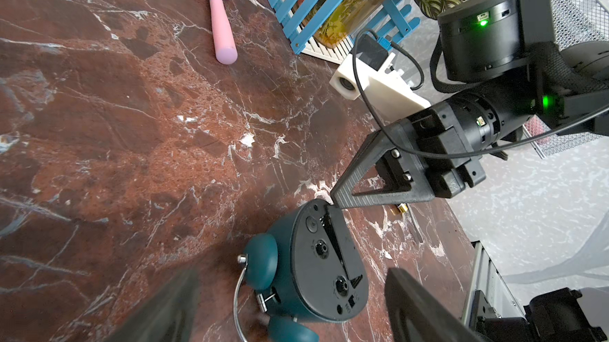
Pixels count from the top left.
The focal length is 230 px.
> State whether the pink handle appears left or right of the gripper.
left
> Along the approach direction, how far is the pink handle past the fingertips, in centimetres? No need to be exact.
24
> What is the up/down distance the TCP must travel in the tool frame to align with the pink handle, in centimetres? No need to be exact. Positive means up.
7
